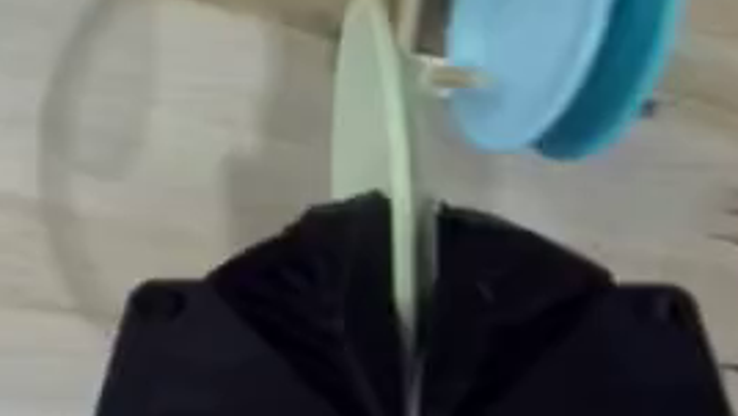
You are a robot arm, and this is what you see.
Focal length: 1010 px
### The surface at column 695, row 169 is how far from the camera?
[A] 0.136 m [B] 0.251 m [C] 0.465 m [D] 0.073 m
[C]

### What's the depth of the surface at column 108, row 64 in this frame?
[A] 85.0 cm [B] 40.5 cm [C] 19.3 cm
[B]

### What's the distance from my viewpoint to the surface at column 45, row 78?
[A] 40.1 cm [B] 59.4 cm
[A]

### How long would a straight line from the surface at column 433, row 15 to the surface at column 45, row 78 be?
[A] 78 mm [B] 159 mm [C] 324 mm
[B]

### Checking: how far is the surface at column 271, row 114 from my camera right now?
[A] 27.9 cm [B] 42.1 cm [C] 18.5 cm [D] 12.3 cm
[B]

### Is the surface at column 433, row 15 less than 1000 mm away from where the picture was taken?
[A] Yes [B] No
[A]

